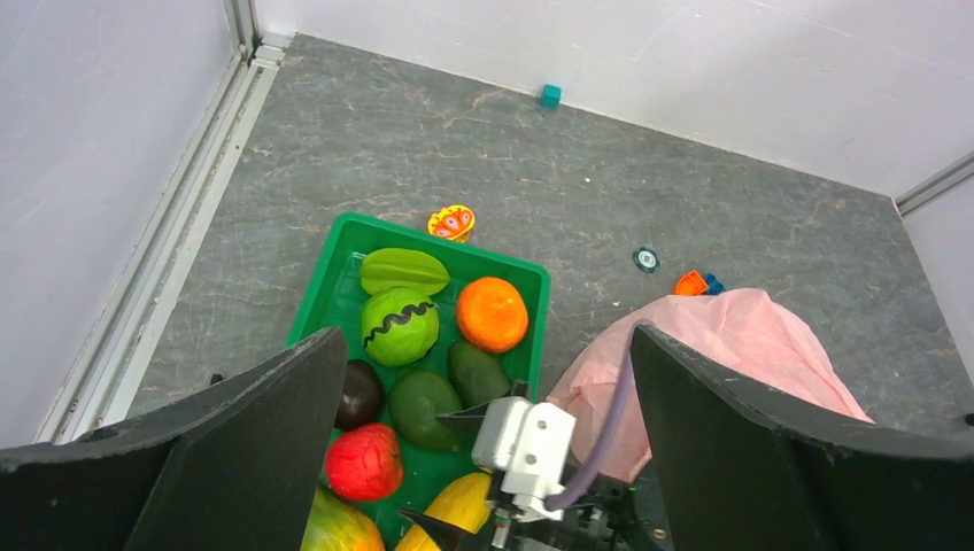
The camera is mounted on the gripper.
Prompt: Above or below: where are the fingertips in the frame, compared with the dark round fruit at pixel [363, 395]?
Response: In the frame, the fingertips are above the dark round fruit at pixel [363, 395].

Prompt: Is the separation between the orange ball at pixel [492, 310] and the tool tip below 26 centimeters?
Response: Nope

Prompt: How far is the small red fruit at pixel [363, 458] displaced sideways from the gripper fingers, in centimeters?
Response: Maybe 11 centimeters to the left.

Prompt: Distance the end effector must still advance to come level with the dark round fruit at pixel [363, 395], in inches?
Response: Roughly 5 inches.

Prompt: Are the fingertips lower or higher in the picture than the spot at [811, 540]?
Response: The fingertips are higher in the picture.

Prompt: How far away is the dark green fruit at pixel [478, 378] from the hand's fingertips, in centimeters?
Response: Close to 35 centimeters.

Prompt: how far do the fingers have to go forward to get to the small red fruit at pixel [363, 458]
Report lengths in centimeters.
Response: I'd say 7 centimeters.

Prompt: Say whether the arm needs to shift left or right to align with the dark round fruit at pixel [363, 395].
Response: It's left for the dark round fruit at pixel [363, 395].

